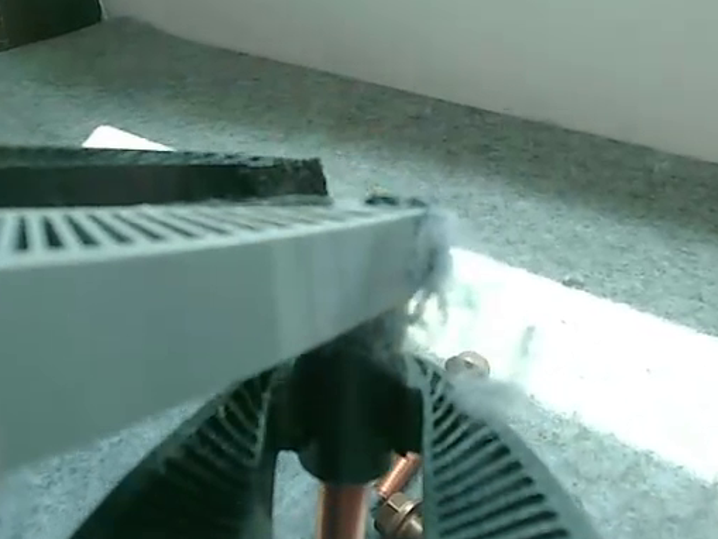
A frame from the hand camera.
Can you tell how far the spot at (405, 37) is from the camera? Give it in metres. Answer in a sentence.
That's 0.510 m.

Can you tell how far the spot at (412, 158) is from the camera? Give it in metres. Answer in a sentence.
That's 0.441 m.

Can you tell how far the spot at (463, 64) is from the camera? Give it in metres. Answer in a sentence.
That's 0.493 m.

Can you tell how far the spot at (263, 123) is from the camera? Give it in metres. Answer in a sentence.
That's 0.494 m.

Can you tell how far the spot at (226, 421) is from the camera? Give it in metres. Answer in a sentence.
That's 0.103 m.

Can you tell how far the spot at (687, 471) is from the camera? Give it in metres. Answer in a sentence.
That's 0.240 m.

What's the camera's distance to the spot at (72, 495)? Give it in metres. Tell me briefly.
Looks like 0.244 m.

